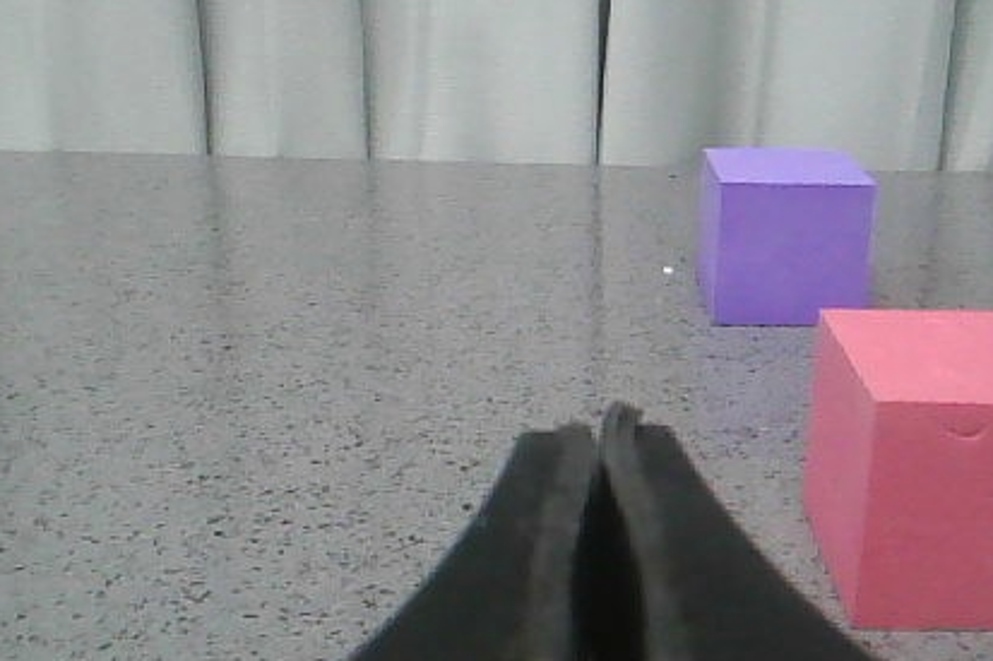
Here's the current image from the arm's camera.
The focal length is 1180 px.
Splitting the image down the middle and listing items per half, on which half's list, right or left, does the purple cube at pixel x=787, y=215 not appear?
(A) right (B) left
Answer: B
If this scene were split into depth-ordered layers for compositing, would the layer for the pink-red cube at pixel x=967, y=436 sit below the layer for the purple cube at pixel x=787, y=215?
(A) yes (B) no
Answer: B
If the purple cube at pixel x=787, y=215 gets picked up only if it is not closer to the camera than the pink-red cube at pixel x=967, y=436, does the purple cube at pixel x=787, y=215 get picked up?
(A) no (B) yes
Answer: B
